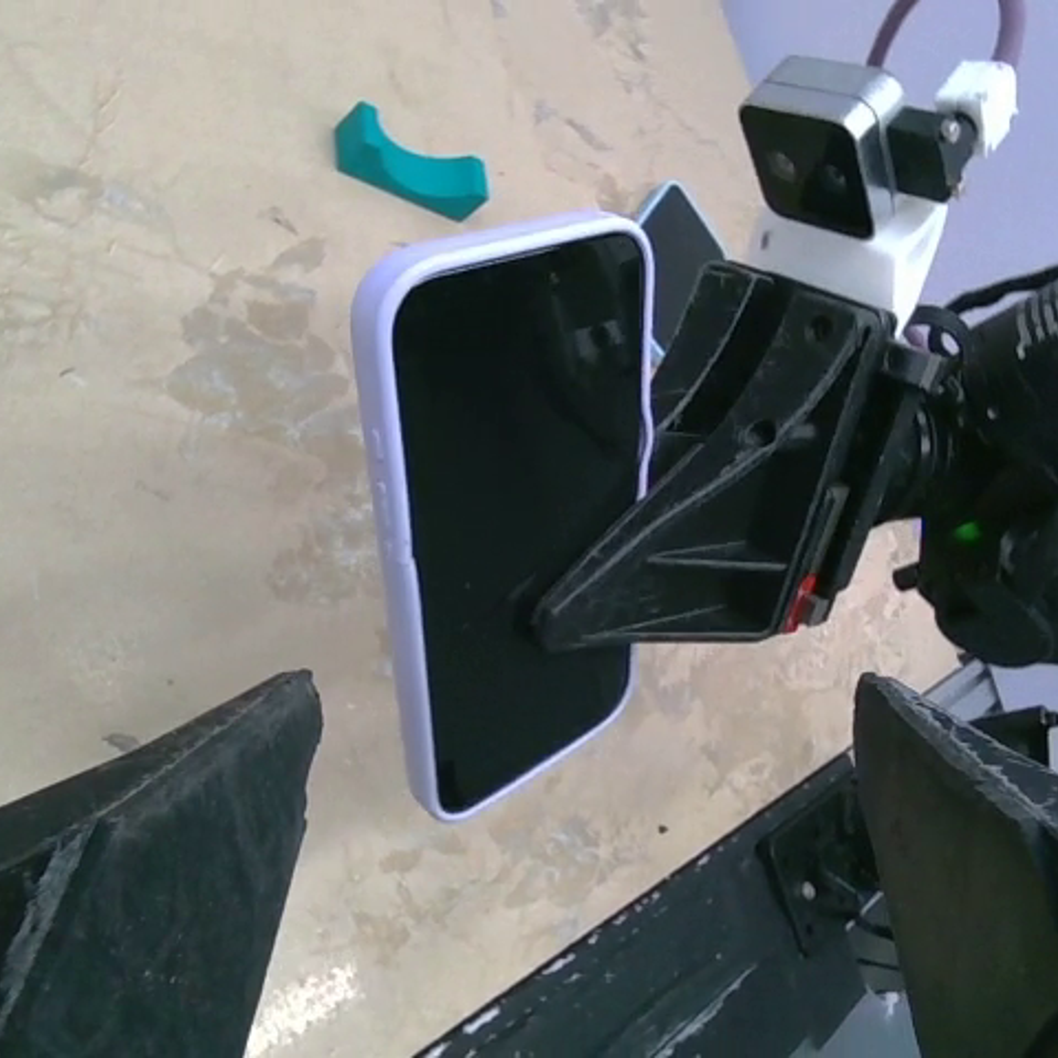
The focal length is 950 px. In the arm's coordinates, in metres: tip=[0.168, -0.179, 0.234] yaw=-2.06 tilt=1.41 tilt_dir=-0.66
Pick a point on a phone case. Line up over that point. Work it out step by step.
Phone case: at (448, 254)
Where the gripper would land: (74, 860)
Error right in the picture: about -0.028 m, after correcting for the viewing angle (in raw pixels, the point is right of the landing spot)
Error up in the picture: about 0.080 m
Picture right, in the arm's axes = (cos(yaw), sin(yaw)) = (cos(-2.06), sin(-2.06)) = (-0.470, -0.883)
Picture up, in the arm's axes = (-sin(yaw), cos(yaw)) = (0.883, -0.470)
Move = error right * picture right + error up * picture up = -0.028 * (-0.470, -0.883) + 0.080 * (0.883, -0.470) = (0.084, -0.013) m
Goal = tip + move = (0.168, -0.179) + (0.084, -0.013) = (0.252, -0.192) m
Length of the move = sqrt(0.084^2 + (-0.013)^2) = 0.085 m
Lined up before the move (within 0.02 m)? 0.085 >= 0.02, so no
